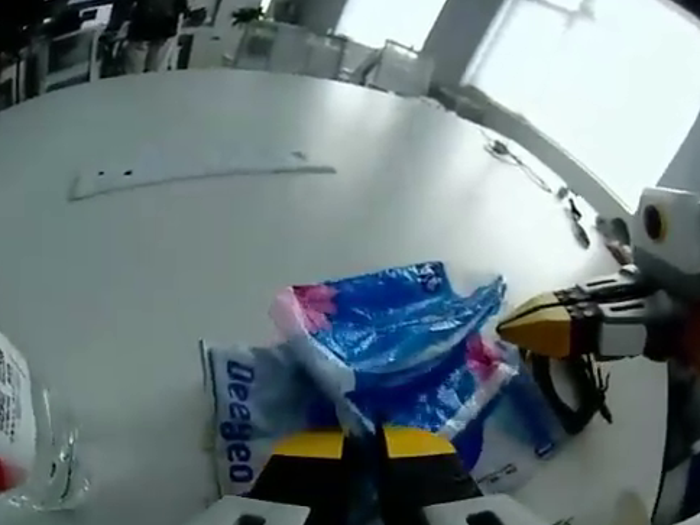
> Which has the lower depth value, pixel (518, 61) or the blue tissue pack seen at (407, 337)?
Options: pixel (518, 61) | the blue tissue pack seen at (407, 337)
the blue tissue pack seen at (407, 337)
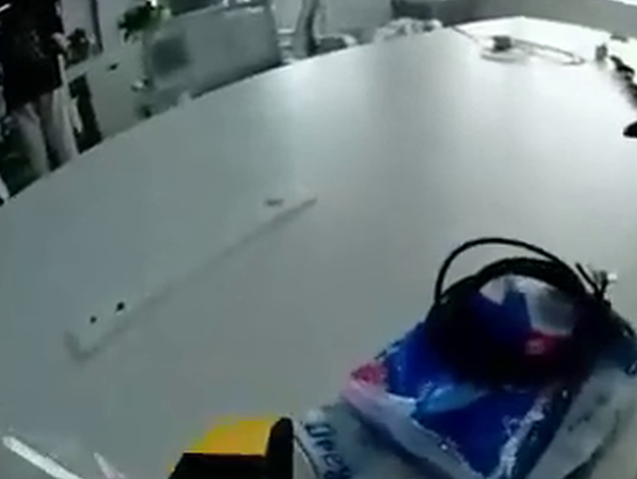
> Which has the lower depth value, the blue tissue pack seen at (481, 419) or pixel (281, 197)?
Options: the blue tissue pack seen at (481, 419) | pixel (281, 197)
the blue tissue pack seen at (481, 419)
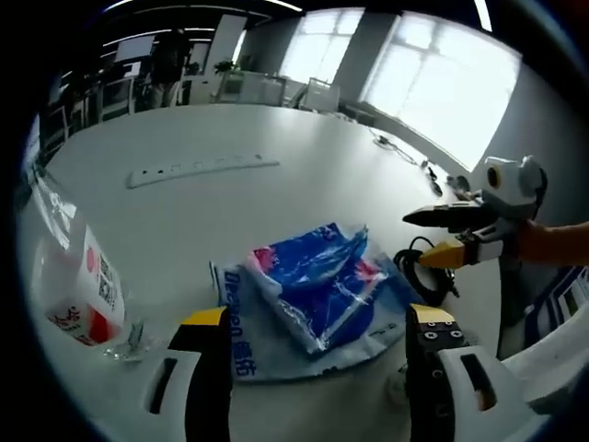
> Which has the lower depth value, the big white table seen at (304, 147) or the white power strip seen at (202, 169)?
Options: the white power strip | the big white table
the white power strip
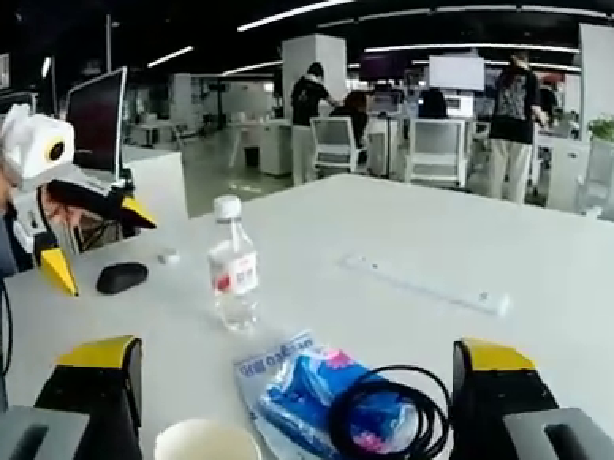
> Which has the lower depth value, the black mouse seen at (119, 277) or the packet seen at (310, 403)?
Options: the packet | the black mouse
the packet
